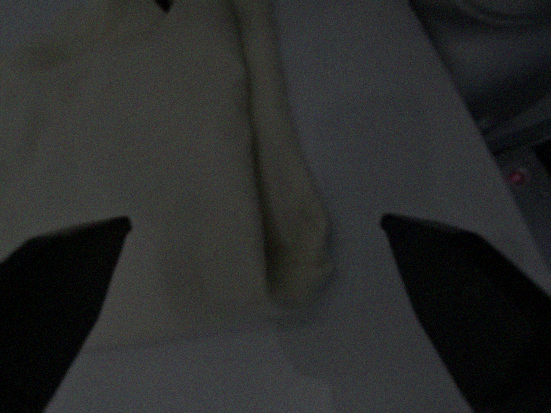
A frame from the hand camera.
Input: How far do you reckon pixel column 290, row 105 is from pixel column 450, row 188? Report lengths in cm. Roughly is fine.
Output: About 9 cm
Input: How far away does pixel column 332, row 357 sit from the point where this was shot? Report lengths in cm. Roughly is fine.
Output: About 11 cm
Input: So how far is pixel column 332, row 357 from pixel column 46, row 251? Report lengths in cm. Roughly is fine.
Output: About 11 cm
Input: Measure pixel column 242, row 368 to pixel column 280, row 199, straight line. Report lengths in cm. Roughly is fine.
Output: About 8 cm
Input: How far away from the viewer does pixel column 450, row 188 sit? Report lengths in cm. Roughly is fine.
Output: About 11 cm
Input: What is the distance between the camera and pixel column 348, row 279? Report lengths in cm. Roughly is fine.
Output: About 11 cm
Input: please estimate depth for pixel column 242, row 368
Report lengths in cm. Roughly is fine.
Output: About 12 cm
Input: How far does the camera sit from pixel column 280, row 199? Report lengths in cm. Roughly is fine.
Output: About 13 cm
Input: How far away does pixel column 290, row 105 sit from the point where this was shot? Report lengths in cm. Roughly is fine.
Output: About 14 cm
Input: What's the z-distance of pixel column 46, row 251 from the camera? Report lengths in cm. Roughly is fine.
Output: About 6 cm
